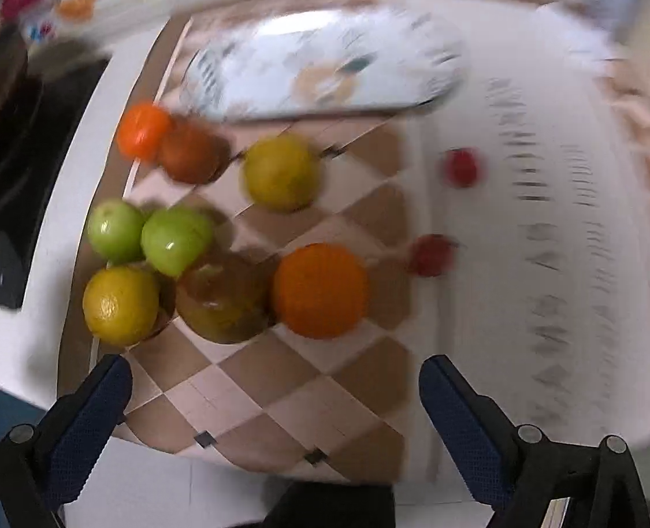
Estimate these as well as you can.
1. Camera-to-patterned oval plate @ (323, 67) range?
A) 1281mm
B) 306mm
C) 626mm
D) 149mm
B
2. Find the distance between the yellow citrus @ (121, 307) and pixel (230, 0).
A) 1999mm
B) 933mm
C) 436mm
C
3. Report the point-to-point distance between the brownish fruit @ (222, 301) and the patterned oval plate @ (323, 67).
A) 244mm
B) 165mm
A
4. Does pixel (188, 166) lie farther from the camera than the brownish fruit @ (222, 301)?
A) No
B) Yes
B
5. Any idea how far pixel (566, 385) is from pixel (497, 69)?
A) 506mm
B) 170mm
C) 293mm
C
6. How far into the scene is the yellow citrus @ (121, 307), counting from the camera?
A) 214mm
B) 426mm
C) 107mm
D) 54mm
A
